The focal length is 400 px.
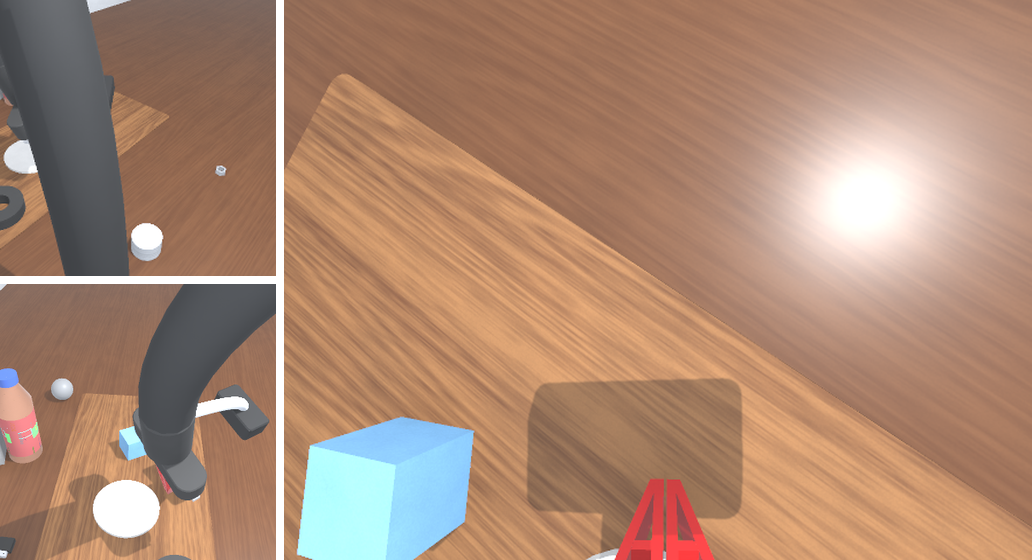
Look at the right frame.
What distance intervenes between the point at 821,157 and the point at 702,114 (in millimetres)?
46

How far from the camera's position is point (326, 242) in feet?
0.63

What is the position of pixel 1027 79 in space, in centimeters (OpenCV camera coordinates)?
(11.7, -6.4, 12.8)

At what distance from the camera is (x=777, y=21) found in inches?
5.82

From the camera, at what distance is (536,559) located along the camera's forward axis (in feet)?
0.51

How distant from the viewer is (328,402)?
0.610ft

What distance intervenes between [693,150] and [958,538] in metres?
0.15

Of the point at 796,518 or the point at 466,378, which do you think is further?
the point at 466,378

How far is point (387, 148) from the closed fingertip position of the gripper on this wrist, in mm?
191

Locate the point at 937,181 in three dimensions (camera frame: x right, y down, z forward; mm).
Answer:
(91, -32, 132)

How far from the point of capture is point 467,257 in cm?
17.2

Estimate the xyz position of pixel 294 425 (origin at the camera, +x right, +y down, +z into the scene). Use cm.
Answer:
(-17.2, 6.9, 19.0)

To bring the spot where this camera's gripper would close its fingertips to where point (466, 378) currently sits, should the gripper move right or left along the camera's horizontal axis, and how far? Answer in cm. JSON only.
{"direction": "left", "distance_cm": 8.3}

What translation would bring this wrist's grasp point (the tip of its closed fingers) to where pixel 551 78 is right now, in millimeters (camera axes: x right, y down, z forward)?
(-48, -159, 27)

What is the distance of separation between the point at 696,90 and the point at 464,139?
4.08 inches

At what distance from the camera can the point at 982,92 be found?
0.428 ft

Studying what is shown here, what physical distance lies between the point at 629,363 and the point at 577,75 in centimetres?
12.0

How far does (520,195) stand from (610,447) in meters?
0.11

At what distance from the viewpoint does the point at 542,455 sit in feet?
0.52

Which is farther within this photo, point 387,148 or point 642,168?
point 387,148

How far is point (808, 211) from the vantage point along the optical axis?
141 mm

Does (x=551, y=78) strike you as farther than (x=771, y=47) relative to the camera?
Yes

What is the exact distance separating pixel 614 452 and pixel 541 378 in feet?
0.13

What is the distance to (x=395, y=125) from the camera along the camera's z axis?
0.19 m
